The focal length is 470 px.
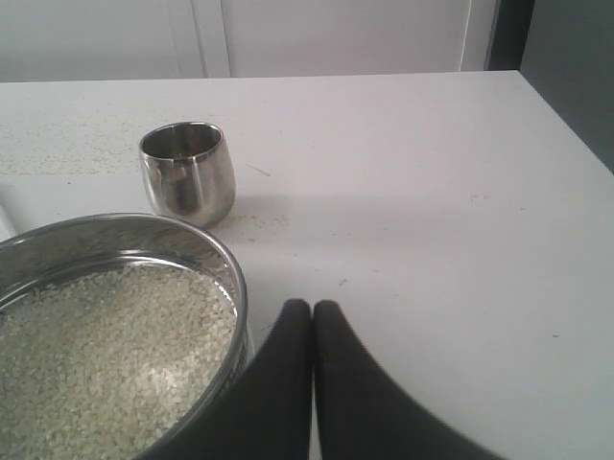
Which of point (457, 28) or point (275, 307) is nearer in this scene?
point (275, 307)

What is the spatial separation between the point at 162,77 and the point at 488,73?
0.662 m

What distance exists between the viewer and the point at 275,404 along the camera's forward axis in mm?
73

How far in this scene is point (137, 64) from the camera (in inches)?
38.93

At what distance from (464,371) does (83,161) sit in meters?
0.430

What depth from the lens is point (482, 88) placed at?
2.039 feet

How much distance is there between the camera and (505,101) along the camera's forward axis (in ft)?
1.924

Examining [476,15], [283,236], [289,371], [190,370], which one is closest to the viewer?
[289,371]

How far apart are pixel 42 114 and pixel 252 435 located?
26.07 inches

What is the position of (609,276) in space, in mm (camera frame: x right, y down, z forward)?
(218, 48, 344)

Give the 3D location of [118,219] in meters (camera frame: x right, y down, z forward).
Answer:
(-0.125, 0.006, 0.315)

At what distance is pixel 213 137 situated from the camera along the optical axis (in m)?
0.398

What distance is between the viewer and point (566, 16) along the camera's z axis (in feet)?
1.882

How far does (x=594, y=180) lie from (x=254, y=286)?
329 mm

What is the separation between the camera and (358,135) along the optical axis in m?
0.532

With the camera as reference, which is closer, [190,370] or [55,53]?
[190,370]

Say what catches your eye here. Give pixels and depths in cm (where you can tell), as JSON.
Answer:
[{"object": "cup", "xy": [188, 173], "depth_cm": 36.1}, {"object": "sieve", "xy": [225, 258]}]

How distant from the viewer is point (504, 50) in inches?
37.02
